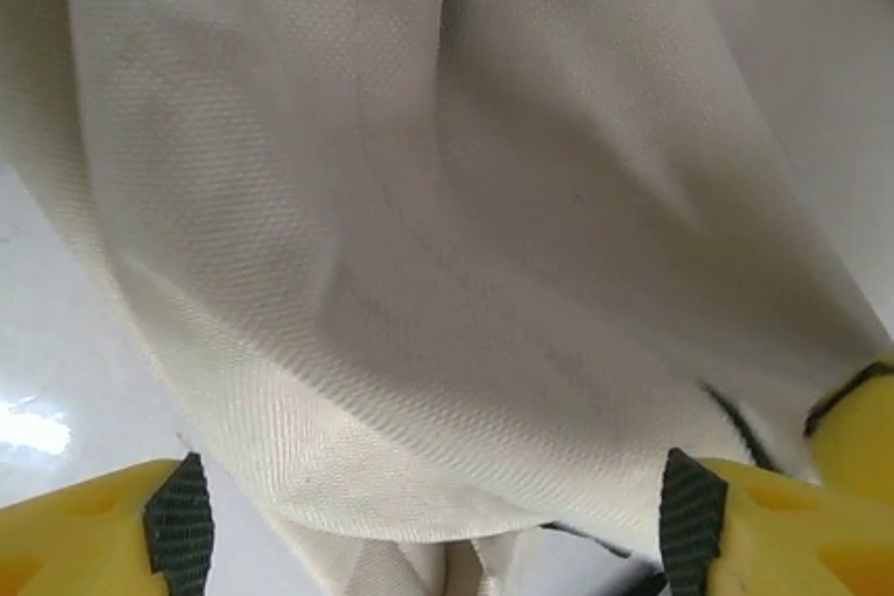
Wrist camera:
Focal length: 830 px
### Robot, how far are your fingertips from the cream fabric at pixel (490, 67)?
About 10.6 cm.

